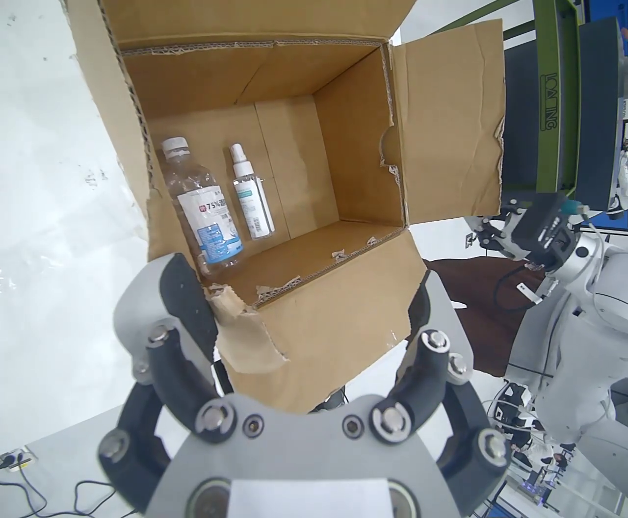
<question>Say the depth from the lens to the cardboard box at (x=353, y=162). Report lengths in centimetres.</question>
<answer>37</answer>
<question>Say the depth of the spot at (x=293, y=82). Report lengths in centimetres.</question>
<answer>31</answer>
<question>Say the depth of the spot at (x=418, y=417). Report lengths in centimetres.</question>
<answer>6</answer>
